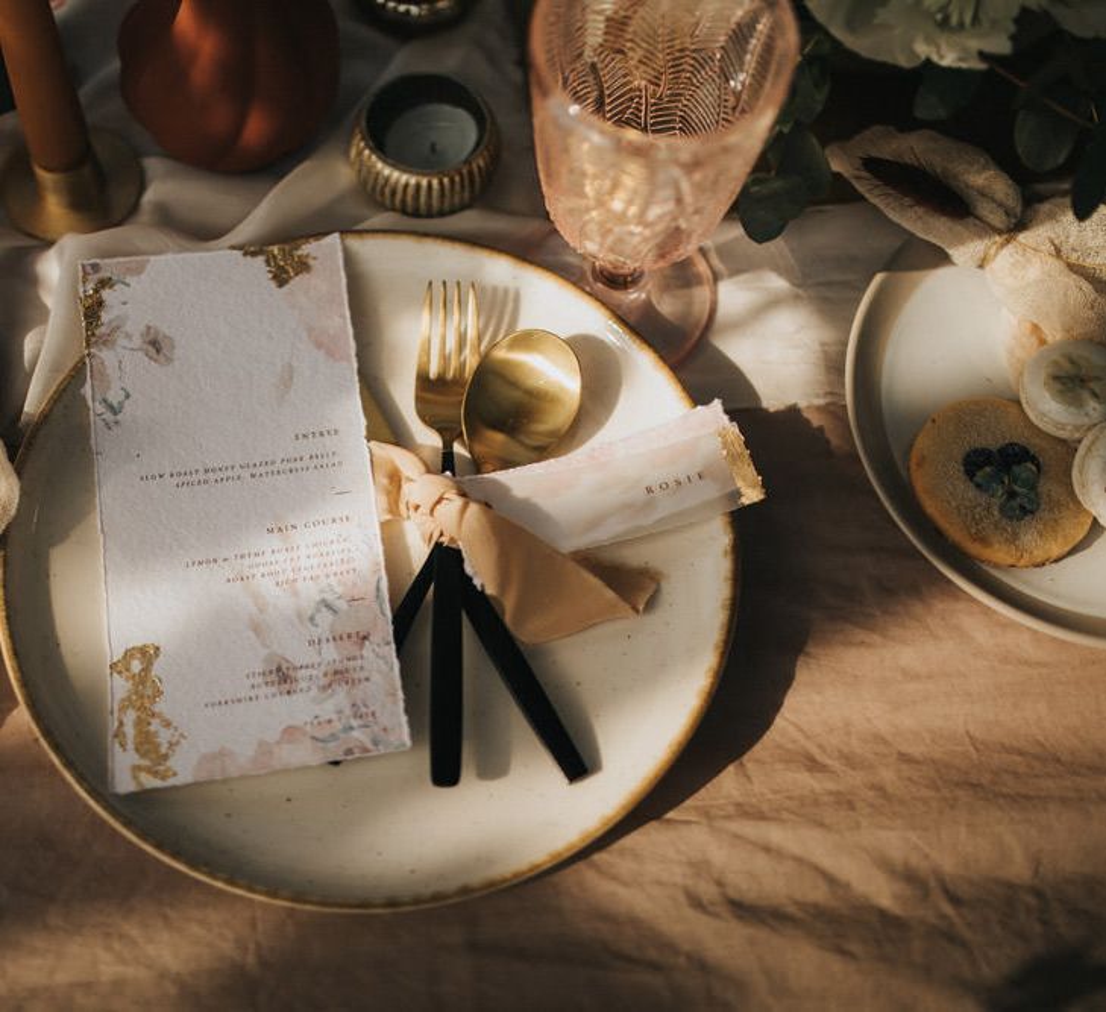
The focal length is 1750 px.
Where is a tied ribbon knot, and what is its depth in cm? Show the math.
Position in the image: (509, 554)
Endpoints: (372, 460), (624, 618)
Size in pixels = sqrt((624 - 372)^2 + (618 - 460)^2) = 297 px
Physical size: about 10.9 cm
Depth = focal length * physical size / size in pixels = 1750 * 10.9 / 297 = 64.2 cm
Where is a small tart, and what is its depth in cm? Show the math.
Position in the image: (997, 484)
Endpoints: (929, 421), (1070, 550)
Size in pixels = sqrt((1070 - 929)^2 + (550 - 421)^2) = 191 px
Physical size: about 7.5 cm
Depth = focal length * physical size / size in pixels = 1750 * 7.5 / 191 = 68.7 cm
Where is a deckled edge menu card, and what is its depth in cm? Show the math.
Position in the image: (235, 518)
Endpoints: (213, 254), (258, 773)
Size in pixels = sqrt((258 - 213)^2 + (773 - 254)^2) = 521 px
Physical size: about 19.4 cm
Depth = focal length * physical size / size in pixels = 1750 * 19.4 / 521 = 65.2 cm
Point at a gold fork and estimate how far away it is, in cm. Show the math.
Position in the image: (446, 563)
Endpoints: (446, 286), (446, 786)
Size in pixels = 786 - 286 = 500 px
Physical size: about 18.6 cm
Depth = focal length * physical size / size in pixels = 1750 * 18.6 / 500 = 65.1 cm
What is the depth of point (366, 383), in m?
0.691
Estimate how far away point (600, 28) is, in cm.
66.4
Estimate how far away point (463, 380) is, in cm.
68.1
